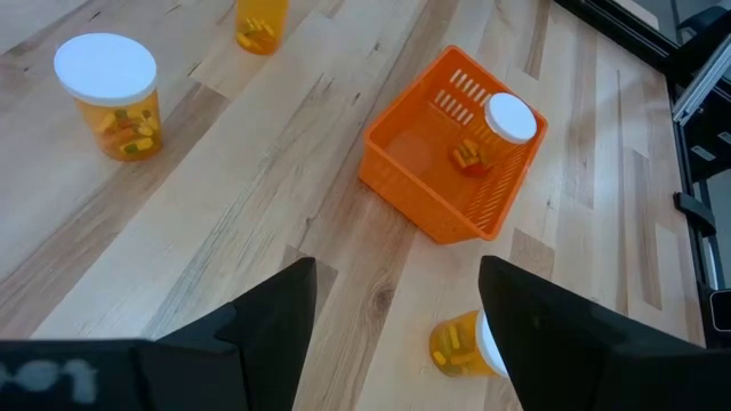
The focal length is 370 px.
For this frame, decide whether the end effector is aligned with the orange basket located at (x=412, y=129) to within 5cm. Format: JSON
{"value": true}

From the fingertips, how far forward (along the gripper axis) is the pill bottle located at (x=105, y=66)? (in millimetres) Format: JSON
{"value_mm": 107}

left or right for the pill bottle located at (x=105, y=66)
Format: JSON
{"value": "left"}

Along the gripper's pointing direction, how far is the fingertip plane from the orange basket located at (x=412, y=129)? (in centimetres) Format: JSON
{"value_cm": 25.0}

